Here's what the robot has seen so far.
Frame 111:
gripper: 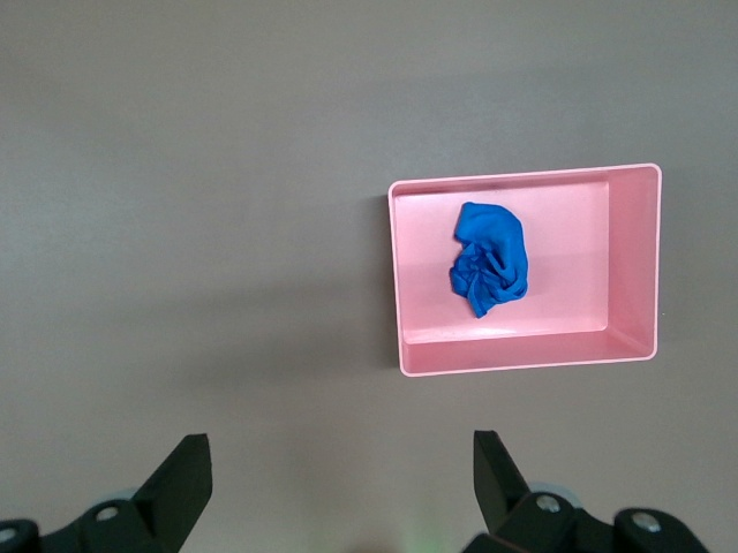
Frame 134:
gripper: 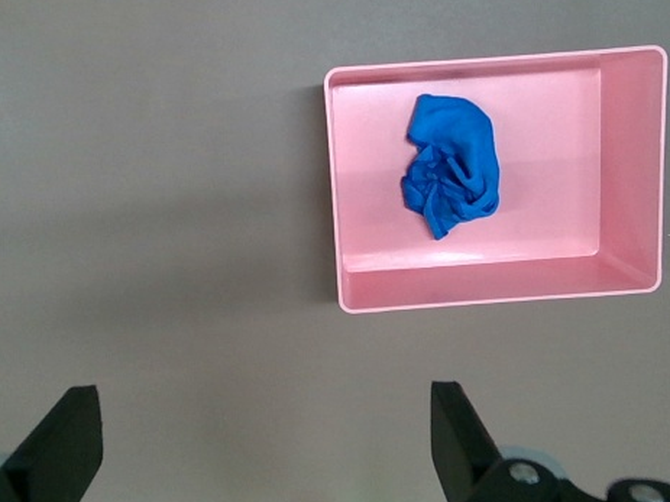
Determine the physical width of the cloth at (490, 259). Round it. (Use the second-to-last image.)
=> Around 9 cm, I'd say.
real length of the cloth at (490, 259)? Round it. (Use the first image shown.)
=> 14 cm end to end.
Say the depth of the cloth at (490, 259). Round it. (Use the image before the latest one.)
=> Depth: 59 cm.
